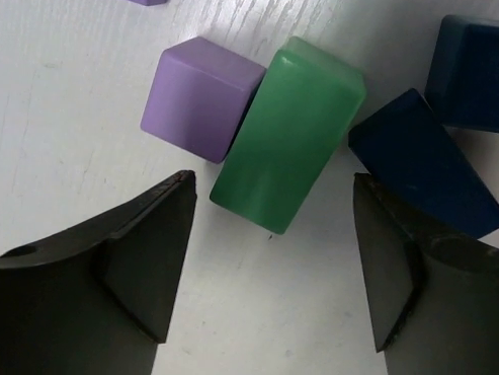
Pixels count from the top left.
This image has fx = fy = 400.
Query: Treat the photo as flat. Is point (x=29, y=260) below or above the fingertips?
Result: below
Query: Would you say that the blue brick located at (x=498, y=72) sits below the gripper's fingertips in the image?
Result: no
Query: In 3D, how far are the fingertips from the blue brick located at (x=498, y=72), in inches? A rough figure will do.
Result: ~3 in
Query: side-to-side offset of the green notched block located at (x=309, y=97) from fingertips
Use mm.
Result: right by 12 mm
